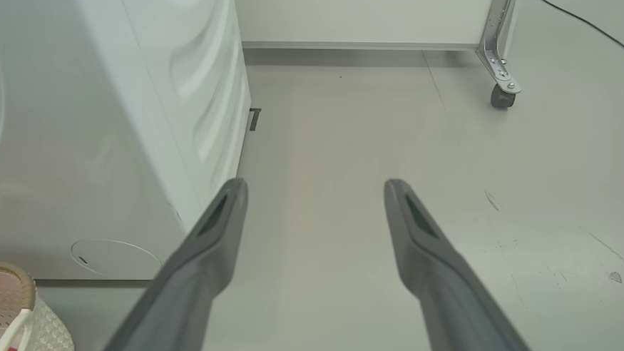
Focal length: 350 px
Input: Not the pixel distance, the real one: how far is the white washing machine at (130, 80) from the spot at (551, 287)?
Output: From the white washing machine at (130, 80) to the spot at (551, 287) it is 0.603 metres.
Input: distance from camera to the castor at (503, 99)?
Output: The camera depth at the castor at (503, 99) is 0.791 metres.
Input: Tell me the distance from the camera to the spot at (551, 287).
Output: The distance between the lens and the spot at (551, 287) is 0.513 metres.
